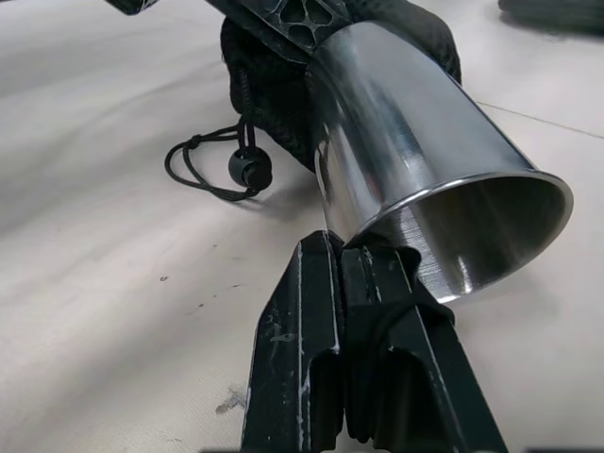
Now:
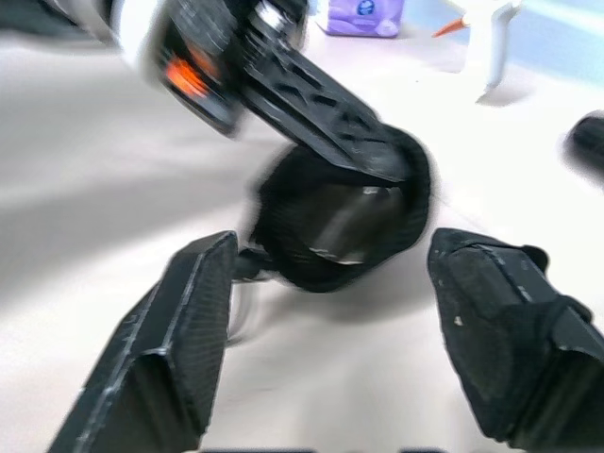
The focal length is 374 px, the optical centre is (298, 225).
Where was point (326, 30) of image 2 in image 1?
out of view
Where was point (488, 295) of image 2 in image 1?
on the gripper
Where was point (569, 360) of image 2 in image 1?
on the gripper
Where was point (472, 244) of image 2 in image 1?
on the gripper
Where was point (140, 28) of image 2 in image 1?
out of view
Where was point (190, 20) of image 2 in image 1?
out of view
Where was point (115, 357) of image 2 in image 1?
on the gripper
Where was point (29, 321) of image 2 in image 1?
out of view
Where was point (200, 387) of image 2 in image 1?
on the gripper
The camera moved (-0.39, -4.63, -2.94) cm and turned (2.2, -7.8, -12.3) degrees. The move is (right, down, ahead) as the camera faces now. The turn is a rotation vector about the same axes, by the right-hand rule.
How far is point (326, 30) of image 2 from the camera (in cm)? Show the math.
In image 1: out of view, so can't triangulate
Depth by eye ≈ 55.3 cm
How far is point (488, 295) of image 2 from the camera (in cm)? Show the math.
In image 1: it moves with the camera, so can't triangulate
Depth by eye ≈ 6.9 cm
